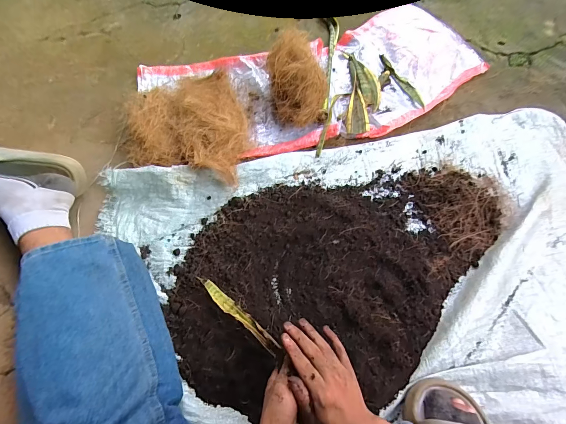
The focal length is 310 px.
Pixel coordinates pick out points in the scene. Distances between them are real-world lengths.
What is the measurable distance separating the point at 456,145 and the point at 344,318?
17.12 inches

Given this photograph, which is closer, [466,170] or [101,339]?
[101,339]

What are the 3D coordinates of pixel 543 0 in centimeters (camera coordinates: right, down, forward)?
(77.2, -62.6, 92.7)

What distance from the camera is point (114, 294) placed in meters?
0.472

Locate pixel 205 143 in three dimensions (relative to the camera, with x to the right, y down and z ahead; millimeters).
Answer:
(-148, -131, 596)

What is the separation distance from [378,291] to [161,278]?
0.360 metres

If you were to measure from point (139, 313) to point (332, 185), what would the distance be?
396 mm

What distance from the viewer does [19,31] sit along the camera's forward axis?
2.972 ft

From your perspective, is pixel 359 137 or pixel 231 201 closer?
pixel 231 201

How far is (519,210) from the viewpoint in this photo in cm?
57.9

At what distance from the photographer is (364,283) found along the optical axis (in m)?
0.513

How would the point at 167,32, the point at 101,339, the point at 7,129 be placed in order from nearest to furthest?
the point at 101,339, the point at 7,129, the point at 167,32

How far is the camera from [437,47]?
0.770 meters

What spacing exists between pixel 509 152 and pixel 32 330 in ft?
2.874

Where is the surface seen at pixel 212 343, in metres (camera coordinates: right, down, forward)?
(-0.103, 0.193, 0.459)

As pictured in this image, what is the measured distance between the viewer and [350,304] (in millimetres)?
476

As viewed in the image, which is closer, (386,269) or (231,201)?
(386,269)

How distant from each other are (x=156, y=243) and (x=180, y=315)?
5.43 inches

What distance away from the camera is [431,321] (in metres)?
0.488

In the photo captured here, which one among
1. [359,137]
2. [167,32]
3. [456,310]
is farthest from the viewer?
[167,32]

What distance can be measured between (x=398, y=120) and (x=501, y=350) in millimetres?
462

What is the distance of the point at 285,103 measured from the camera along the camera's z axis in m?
0.641

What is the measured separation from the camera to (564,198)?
585mm
